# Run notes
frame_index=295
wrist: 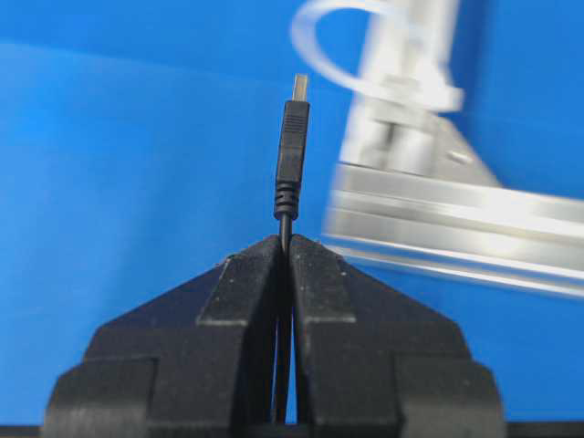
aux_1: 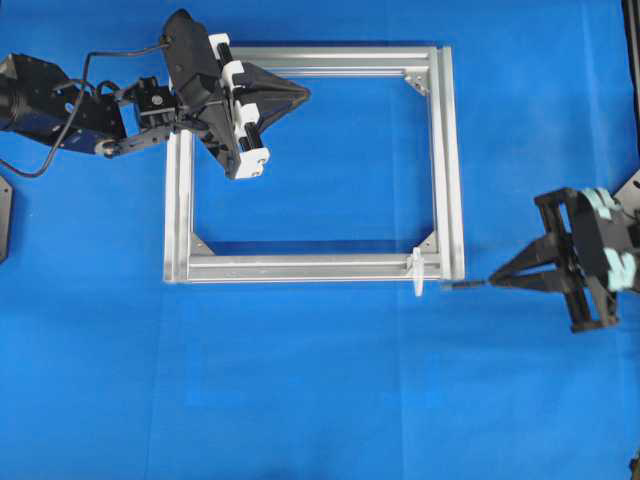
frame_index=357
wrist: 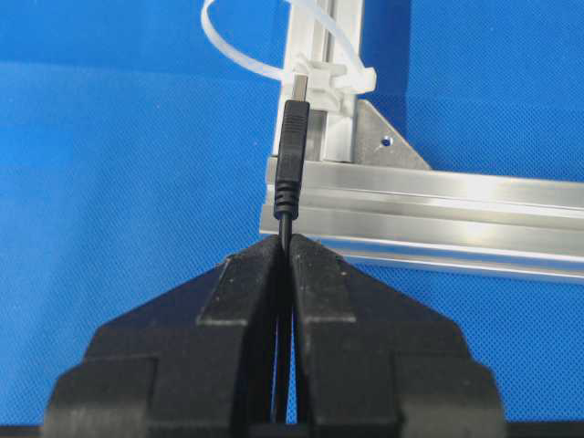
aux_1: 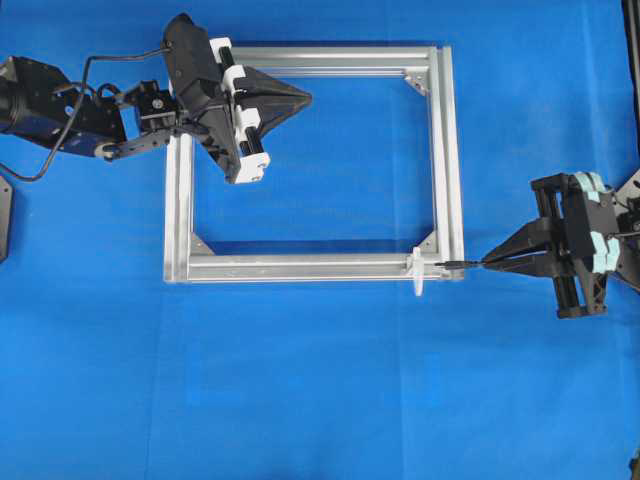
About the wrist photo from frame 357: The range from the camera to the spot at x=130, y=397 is 67 mm.
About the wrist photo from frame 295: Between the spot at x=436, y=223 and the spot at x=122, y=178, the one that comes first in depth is the spot at x=436, y=223.
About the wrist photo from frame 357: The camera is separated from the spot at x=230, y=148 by 252 mm.
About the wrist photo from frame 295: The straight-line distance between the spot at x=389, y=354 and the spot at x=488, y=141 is 200 mm.
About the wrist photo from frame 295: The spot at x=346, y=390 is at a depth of 69 mm.
